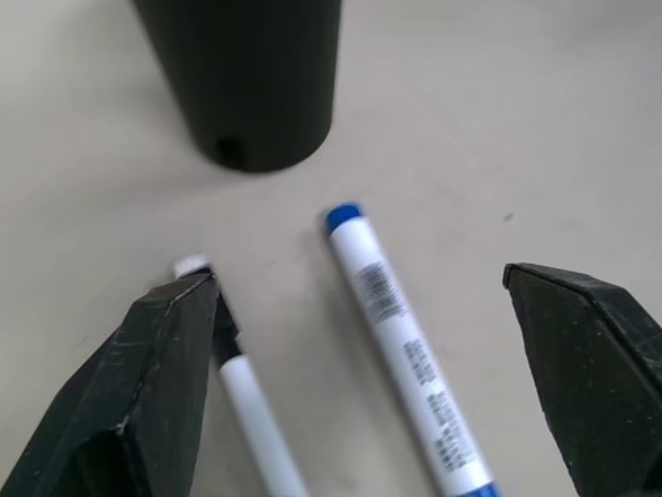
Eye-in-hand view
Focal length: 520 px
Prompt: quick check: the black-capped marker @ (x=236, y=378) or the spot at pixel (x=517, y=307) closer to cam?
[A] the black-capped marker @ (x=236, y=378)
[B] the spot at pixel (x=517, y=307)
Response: B

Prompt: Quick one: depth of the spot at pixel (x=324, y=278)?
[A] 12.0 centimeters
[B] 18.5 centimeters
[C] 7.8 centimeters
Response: B

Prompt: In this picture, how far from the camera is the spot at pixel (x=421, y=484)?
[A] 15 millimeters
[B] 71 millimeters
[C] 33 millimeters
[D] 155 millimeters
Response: D

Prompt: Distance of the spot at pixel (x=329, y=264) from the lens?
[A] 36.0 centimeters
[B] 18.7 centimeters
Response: B

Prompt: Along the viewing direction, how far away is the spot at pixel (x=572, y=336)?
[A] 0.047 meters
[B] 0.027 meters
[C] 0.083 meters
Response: C

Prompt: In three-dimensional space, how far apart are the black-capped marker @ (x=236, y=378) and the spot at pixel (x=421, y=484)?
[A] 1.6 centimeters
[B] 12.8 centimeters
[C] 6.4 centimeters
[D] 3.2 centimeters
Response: C

